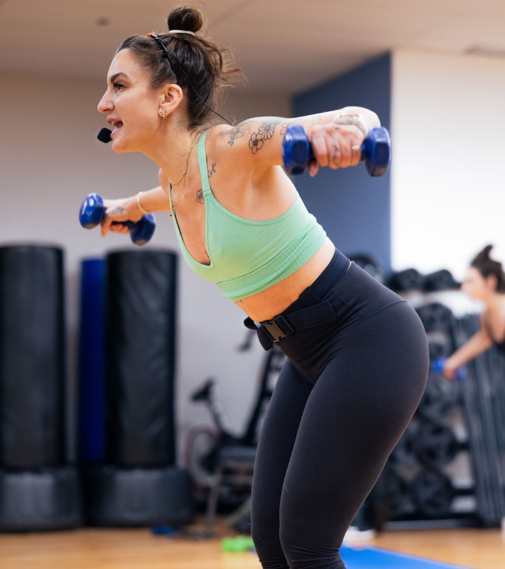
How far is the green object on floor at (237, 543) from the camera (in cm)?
437.5
